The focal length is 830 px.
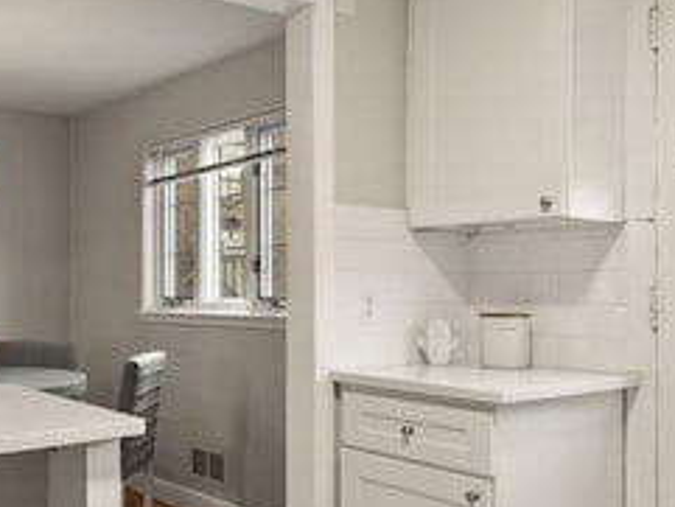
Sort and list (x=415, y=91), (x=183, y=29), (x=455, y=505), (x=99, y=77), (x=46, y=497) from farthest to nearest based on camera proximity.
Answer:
(x=99, y=77) → (x=183, y=29) → (x=415, y=91) → (x=455, y=505) → (x=46, y=497)

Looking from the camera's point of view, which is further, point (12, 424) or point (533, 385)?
point (533, 385)

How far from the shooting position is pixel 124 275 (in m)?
5.14

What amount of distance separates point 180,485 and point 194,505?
18 cm

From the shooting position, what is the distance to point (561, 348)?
2889 millimetres

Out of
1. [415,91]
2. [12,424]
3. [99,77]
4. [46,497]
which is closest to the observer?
[12,424]

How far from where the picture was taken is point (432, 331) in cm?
289

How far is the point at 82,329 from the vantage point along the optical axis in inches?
219

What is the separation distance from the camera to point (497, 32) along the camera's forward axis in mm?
2747

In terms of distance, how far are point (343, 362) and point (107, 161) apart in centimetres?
319

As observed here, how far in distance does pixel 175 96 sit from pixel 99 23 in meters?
0.96

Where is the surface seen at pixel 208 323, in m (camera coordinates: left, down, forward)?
(0.70, 0.38, 4.37)

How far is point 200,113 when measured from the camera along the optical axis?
453 cm

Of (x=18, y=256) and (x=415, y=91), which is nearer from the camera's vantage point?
(x=415, y=91)

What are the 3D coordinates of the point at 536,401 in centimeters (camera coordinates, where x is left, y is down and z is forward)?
(-53, 41, 236)

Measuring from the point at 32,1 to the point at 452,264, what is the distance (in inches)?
82.9

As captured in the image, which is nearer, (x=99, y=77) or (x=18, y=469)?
(x=18, y=469)

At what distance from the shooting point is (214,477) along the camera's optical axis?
427 centimetres

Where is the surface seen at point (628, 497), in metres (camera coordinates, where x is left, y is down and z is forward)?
(-0.87, 0.76, 2.68)

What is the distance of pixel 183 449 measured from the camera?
4.51 m

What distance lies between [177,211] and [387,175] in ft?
7.20

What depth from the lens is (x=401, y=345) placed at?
9.53 feet

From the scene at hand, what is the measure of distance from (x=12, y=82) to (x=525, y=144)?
336cm
